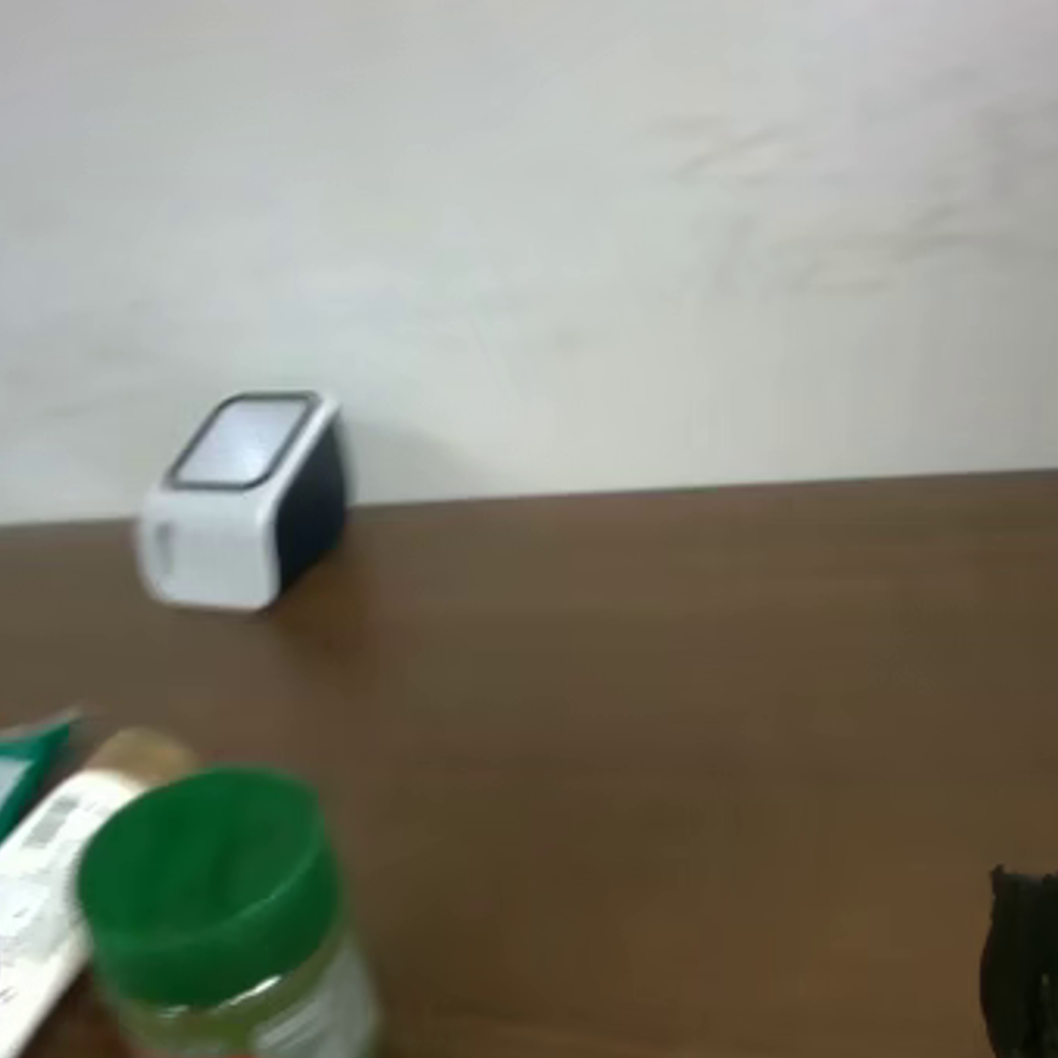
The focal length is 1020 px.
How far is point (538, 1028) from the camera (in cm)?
29.7
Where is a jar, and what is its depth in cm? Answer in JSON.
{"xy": [229, 962], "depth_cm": 24.1}
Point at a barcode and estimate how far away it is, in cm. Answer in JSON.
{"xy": [63, 806], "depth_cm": 34.9}
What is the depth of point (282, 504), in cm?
55.1
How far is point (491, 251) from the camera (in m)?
0.58
